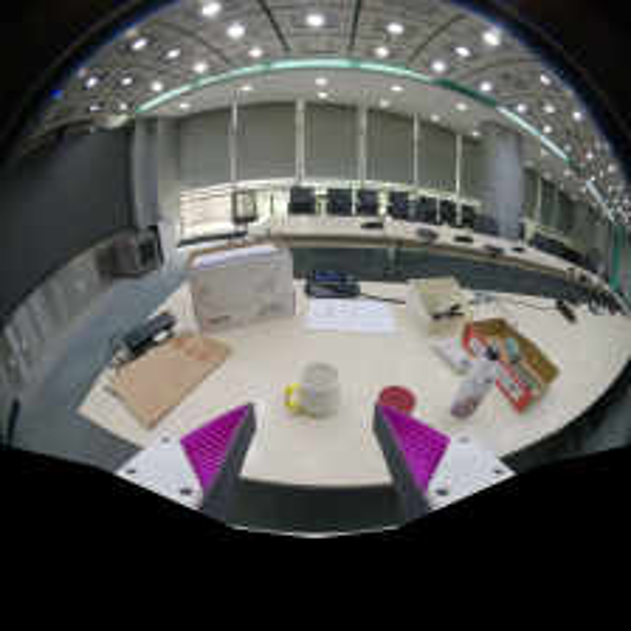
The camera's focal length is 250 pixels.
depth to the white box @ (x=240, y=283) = 68.0 centimeters
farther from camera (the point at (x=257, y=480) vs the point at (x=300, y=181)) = The point at (x=300, y=181)
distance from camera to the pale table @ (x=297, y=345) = 68.7 centimeters
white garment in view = No
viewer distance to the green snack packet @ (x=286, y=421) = Not visible
